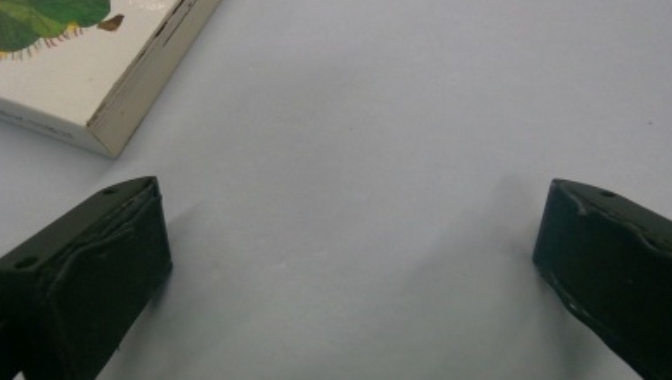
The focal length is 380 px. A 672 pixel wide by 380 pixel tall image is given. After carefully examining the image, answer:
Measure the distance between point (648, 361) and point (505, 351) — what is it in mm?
31

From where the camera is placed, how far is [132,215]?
71 mm

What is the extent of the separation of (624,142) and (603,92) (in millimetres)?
18

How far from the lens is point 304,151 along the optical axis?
0.109 metres

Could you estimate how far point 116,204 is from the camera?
0.229ft

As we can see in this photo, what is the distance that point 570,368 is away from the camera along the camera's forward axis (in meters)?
0.089

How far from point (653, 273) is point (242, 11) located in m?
0.132

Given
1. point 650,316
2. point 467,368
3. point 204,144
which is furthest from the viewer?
point 204,144

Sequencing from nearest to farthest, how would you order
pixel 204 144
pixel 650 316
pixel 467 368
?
pixel 650 316
pixel 467 368
pixel 204 144

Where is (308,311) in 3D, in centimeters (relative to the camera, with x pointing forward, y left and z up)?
(9.1, 0.7, -3.0)

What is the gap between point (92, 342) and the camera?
0.196 feet

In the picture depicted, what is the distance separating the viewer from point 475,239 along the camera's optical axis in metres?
0.101

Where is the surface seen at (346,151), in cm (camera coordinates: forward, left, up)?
(11.0, -0.3, 1.1)

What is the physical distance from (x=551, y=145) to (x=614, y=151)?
0.061ft

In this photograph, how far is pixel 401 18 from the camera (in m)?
0.131

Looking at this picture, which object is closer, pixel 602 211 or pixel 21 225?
pixel 602 211

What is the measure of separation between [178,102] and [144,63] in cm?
1.5

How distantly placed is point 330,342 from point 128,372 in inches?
1.86

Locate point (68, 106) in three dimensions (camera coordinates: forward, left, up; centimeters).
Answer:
(9.3, 6.8, 2.1)

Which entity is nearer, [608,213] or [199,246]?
[608,213]

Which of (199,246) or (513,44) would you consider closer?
(199,246)

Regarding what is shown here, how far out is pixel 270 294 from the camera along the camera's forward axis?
93 millimetres

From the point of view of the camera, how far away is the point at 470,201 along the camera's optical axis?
105mm
